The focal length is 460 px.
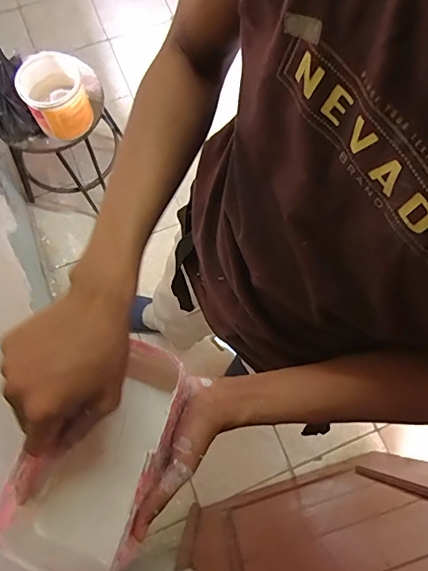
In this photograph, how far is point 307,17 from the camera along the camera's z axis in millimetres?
235

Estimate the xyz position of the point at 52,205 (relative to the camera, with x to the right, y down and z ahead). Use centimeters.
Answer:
(-60.6, -30.1, 169.6)

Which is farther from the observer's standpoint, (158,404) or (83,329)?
(158,404)

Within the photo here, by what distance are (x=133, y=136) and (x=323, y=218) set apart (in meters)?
0.189

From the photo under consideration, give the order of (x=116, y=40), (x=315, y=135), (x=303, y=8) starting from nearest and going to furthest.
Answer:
(x=303, y=8)
(x=315, y=135)
(x=116, y=40)

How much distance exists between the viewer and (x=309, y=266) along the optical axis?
1.147 feet

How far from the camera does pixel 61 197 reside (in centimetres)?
166.8

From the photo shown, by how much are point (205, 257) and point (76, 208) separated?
1333 millimetres

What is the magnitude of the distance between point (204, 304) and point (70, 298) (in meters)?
0.236

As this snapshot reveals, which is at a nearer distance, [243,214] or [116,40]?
[243,214]

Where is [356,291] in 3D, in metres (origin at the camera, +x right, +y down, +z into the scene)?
(0.102, 0.004, 0.327)

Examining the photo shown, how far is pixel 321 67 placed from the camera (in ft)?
0.803

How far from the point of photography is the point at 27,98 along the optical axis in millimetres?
1092

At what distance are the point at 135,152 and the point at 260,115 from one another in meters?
0.125

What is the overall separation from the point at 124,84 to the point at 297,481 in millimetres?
1576

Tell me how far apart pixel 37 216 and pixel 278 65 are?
1592 millimetres

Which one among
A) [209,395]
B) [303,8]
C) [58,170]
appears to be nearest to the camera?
[303,8]

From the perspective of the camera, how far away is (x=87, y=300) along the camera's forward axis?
349 millimetres

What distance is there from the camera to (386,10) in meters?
0.199

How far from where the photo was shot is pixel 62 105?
1092mm

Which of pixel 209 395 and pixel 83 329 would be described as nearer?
pixel 83 329

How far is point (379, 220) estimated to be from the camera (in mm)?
269

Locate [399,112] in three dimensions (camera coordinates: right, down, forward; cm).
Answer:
(9.1, -8.5, 21.9)
